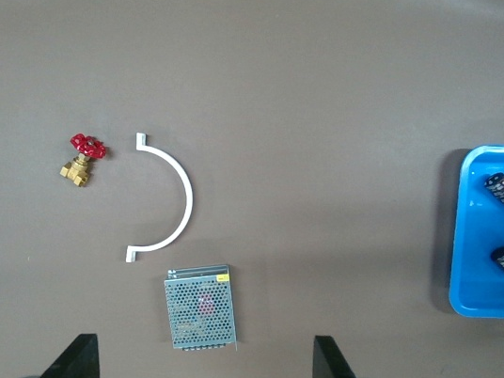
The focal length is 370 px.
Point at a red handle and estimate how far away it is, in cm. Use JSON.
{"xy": [90, 147], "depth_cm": 52.7}
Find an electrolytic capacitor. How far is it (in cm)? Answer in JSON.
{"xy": [498, 184], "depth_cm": 54.0}
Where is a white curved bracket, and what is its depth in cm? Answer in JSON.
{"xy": [141, 137], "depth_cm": 54.2}
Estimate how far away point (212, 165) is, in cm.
56.7
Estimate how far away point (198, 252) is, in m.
0.582
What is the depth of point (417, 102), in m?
0.556
